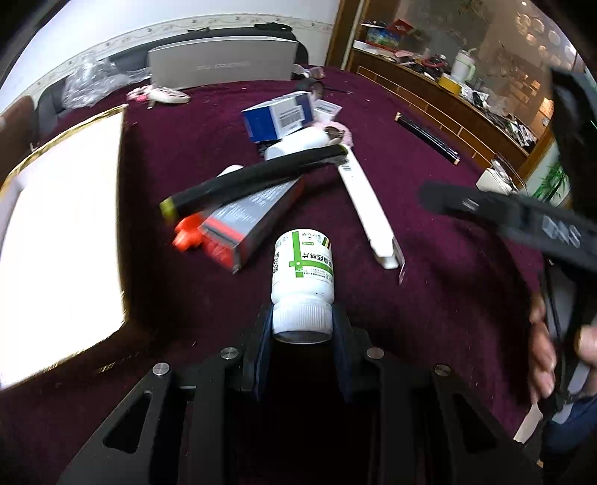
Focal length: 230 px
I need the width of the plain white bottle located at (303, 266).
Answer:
about 32 mm
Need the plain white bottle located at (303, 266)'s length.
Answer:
about 61 mm
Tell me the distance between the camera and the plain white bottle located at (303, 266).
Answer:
about 115 mm
